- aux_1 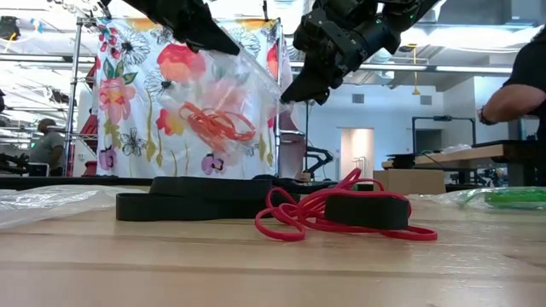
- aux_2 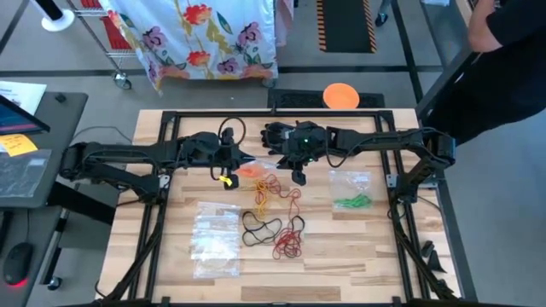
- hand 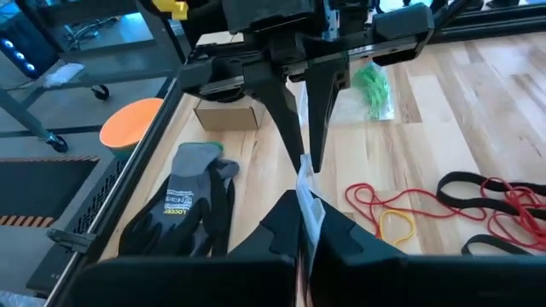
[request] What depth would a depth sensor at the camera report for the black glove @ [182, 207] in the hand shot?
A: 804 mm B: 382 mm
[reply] B
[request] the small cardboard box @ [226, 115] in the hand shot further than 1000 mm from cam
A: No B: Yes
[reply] A
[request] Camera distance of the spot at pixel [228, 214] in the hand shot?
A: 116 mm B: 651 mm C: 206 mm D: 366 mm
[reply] D
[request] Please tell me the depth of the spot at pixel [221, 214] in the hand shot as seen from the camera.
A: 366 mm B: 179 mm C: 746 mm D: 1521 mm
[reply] A
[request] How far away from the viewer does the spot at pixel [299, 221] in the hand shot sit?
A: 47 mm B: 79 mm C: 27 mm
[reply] B
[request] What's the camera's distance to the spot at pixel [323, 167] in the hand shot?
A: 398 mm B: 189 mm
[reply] A
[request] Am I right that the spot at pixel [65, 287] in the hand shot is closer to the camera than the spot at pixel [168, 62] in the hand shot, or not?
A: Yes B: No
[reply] A
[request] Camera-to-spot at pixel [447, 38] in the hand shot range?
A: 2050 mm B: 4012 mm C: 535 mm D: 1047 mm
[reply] C
